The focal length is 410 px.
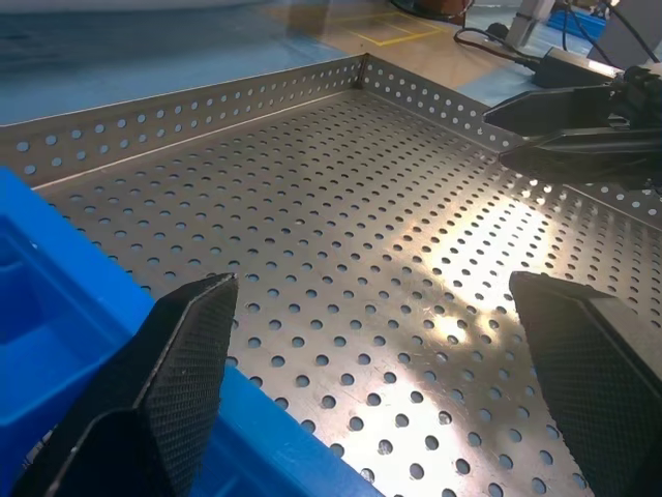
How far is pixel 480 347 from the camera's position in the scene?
0.225 m

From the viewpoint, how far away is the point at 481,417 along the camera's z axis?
19.2 cm

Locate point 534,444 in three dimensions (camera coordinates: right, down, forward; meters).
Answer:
(0.094, 0.090, 0.186)

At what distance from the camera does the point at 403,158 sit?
1.271 feet

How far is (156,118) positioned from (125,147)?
3.3 centimetres

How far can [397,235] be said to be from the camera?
0.294 meters

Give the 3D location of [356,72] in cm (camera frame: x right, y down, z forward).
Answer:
(3.0, -21.6, 49.1)

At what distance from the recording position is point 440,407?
193mm

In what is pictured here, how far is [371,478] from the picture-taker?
0.167 metres

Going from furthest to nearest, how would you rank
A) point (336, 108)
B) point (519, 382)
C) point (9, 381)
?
1. point (336, 108)
2. point (519, 382)
3. point (9, 381)

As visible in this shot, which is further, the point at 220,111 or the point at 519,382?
the point at 220,111

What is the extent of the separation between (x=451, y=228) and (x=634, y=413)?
0.260m

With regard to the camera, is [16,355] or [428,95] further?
[428,95]

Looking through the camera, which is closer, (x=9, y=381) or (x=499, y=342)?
(x=9, y=381)

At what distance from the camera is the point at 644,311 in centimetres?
28.0

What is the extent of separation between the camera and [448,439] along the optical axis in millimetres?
182

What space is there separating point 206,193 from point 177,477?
0.242 metres

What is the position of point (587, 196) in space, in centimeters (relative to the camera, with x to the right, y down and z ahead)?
(25.3, -5.4, 39.8)

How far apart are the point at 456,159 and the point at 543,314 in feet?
1.130

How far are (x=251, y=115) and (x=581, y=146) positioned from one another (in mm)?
280

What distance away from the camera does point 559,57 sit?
65.9cm

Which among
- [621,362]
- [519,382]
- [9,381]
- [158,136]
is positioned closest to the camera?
[621,362]

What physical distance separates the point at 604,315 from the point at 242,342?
0.162m
